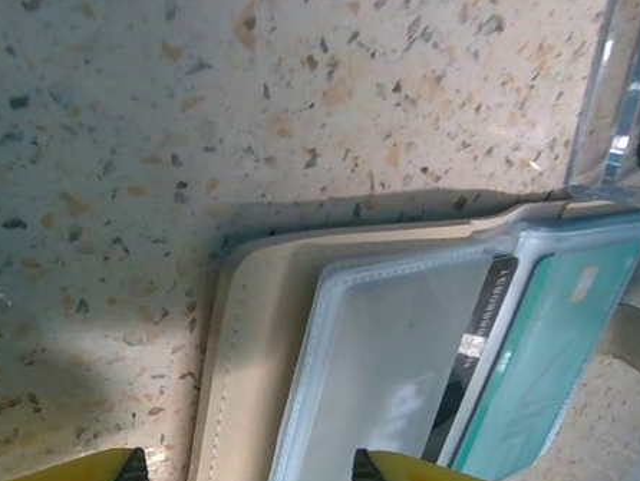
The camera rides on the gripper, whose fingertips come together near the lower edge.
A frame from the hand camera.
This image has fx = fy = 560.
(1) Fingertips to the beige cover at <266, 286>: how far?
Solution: 1.3 inches, roughly.
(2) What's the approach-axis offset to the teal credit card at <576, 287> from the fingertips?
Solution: Around 2.5 inches to go.
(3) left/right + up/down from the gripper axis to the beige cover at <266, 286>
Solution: It's 0.1 inches right and 1.0 inches up.
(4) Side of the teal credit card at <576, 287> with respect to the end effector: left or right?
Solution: Hmm, right.
